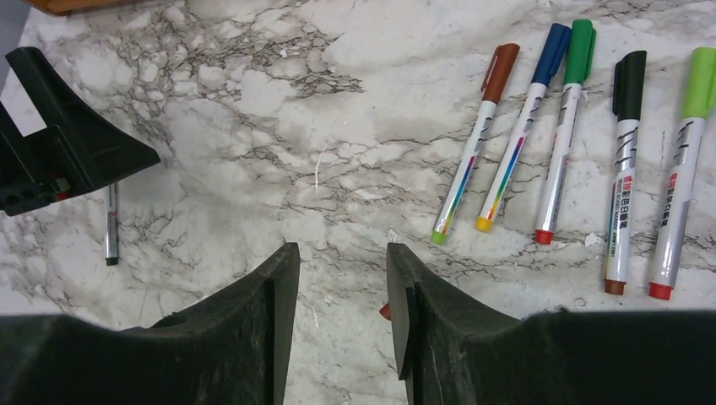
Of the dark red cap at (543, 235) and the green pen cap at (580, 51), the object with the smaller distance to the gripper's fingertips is the dark red cap.
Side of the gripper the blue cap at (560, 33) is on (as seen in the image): right
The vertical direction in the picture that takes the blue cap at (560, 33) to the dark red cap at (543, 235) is down.
